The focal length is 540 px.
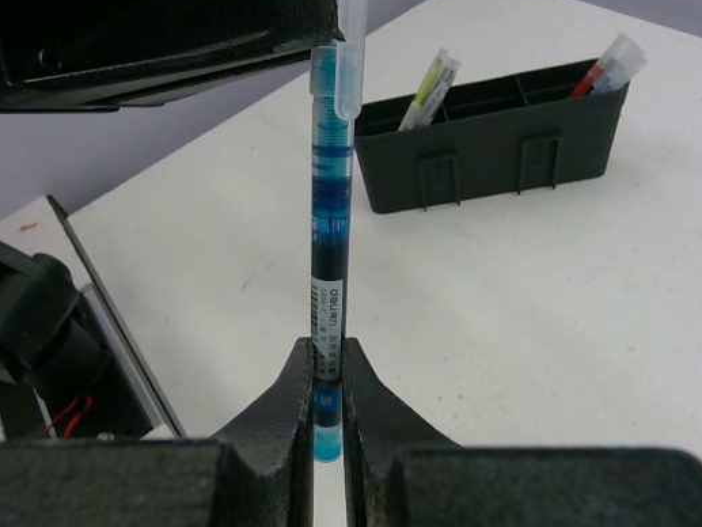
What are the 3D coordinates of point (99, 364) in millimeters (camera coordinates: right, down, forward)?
(-222, 89, 461)

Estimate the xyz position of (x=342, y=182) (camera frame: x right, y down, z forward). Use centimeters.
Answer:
(-0.2, -1.9, 12.6)

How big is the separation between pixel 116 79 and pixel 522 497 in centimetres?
12.9

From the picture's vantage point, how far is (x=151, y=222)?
0.61 meters

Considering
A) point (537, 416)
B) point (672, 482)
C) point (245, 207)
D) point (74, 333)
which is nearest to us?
point (672, 482)

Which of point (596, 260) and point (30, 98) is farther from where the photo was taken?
point (596, 260)

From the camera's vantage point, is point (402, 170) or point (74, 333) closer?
point (74, 333)

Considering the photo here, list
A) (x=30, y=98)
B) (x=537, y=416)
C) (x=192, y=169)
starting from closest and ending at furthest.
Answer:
(x=30, y=98), (x=537, y=416), (x=192, y=169)

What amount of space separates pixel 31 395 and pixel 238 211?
0.27 meters

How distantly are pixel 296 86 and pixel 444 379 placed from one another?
475mm

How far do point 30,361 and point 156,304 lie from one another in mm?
155

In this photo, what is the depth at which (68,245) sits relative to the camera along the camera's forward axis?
0.59 meters

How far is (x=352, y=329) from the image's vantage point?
1.528ft

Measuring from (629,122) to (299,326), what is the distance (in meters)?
0.40

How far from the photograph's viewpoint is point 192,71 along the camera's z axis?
0.12 meters

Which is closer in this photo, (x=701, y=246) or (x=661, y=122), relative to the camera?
(x=701, y=246)

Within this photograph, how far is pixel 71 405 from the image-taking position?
1.466 ft

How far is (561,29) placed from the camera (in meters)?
0.69

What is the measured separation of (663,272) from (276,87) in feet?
1.79

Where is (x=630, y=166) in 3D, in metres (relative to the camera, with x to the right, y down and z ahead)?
(0.269, -0.093, 0.521)

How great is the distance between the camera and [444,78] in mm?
469

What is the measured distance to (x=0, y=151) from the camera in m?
0.60

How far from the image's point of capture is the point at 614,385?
15.43 inches
